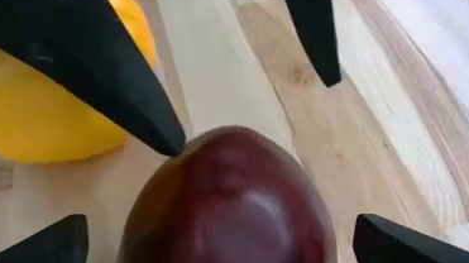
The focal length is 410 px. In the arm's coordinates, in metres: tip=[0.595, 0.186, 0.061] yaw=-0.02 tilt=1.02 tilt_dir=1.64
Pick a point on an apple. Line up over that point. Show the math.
Apple: pixel (225, 245)
Where the gripper would land: (230, 236)
Gap right in the picture ≈ -0.001 m
Gap up in the picture ≈ -0.006 m
Picture right, in the arm's axes = (cos(yaw), sin(yaw)) = (cos(-0.02), sin(-0.02)) = (1.000, -0.020)
Picture up, in the arm's axes = (-sin(yaw), cos(yaw)) = (0.020, 1.000)
Move = gap right * picture right + gap up * picture up = -0.001 * (1.000, -0.020) + (-0.006) * (0.020, 1.000) = (-0.001, -0.006) m
Goal = tip + move = (0.595, 0.186) + (-0.001, -0.006) = (0.594, 0.180) m
Length of the move = sqrt((-0.001)^2 + (-0.006)^2) = 0.006 m
Lined up before the move (within 0.02 m)? 0.006 < 0.02, so yes
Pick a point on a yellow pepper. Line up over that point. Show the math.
Yellow pepper: pixel (43, 92)
Where the gripper would land: (230, 236)
Gap right in the picture ≈ -0.065 m
Gap up in the picture ≈ 0.062 m
Picture right, in the arm's axes = (cos(yaw), sin(yaw)) = (cos(-0.02), sin(-0.02)) = (1.000, -0.020)
Picture up, in the arm's axes = (-sin(yaw), cos(yaw)) = (0.020, 1.000)
Move = gap right * picture right + gap up * picture up = -0.065 * (1.000, -0.020) + 0.062 * (0.020, 1.000) = (-0.064, 0.063) m
Goal = tip + move = (0.595, 0.186) + (-0.064, 0.063) = (0.531, 0.249) m
Length of the move = sqrt((-0.064)^2 + 0.063^2) = 0.090 m
Lined up before the move (within 0.02 m)? 0.090 >= 0.02, so no
